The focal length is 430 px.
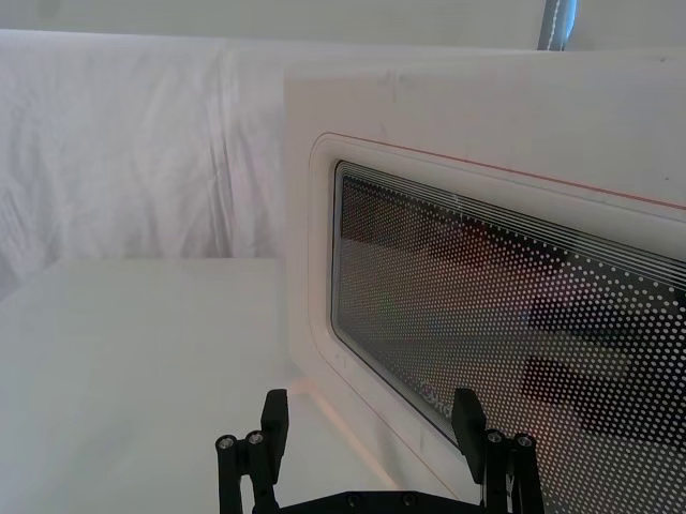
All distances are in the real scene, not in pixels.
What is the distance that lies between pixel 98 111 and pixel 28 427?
17.76 inches

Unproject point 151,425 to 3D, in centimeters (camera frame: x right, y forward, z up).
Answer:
(-14.8, 32.1, -12.8)

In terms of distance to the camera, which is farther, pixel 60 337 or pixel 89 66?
pixel 89 66

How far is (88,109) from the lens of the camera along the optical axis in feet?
1.947

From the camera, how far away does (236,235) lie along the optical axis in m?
0.682

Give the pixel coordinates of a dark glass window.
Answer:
(515, 322)

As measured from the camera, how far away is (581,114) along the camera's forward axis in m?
0.140

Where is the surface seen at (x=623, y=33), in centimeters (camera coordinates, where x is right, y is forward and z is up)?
(56.5, 85.8, 45.8)

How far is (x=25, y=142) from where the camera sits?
601 millimetres

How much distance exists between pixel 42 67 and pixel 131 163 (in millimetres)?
160

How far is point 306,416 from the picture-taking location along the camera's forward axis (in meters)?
0.332

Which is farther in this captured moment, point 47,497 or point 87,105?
point 87,105

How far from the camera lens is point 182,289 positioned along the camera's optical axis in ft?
1.736

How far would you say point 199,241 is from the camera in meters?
0.680

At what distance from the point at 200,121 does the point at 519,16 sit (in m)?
0.655

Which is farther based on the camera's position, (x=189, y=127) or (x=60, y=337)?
(x=189, y=127)

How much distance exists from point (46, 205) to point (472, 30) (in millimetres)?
817

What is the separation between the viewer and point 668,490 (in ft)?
0.476
